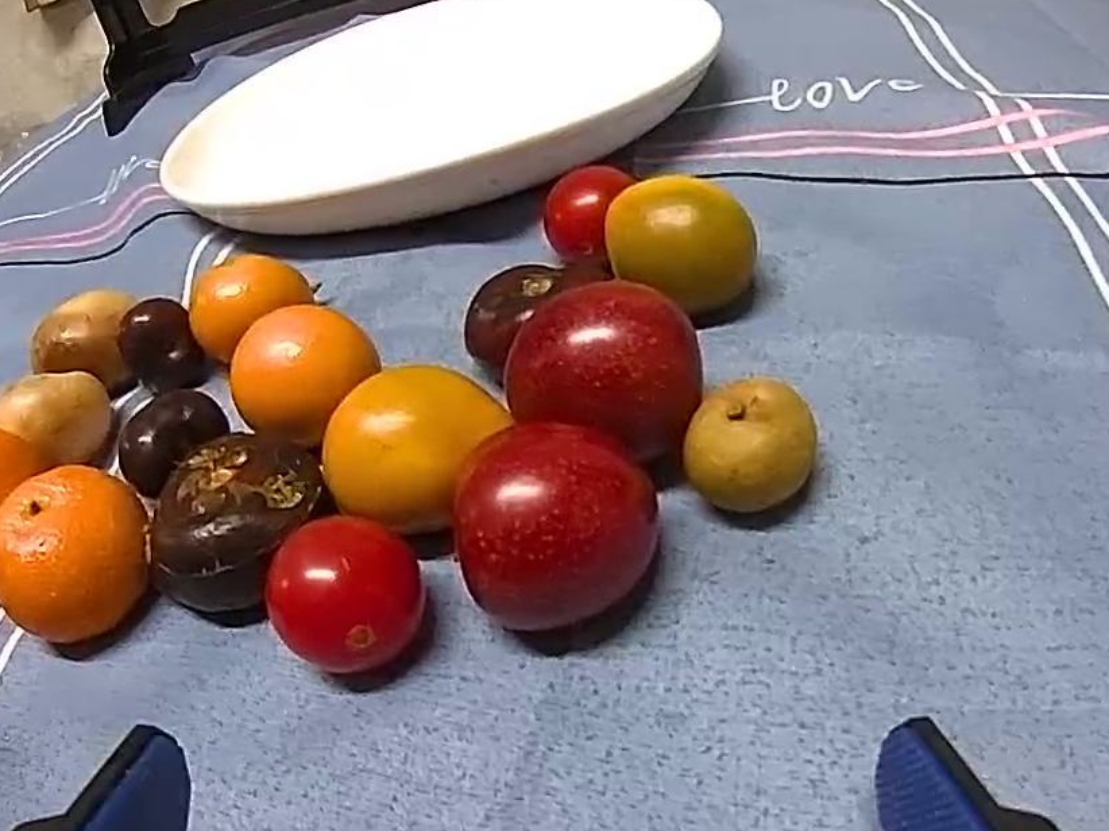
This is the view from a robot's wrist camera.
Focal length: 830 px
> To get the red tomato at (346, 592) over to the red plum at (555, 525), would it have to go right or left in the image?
right
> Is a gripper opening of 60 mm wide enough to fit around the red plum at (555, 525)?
Yes.
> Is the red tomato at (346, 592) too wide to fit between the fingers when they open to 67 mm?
No.
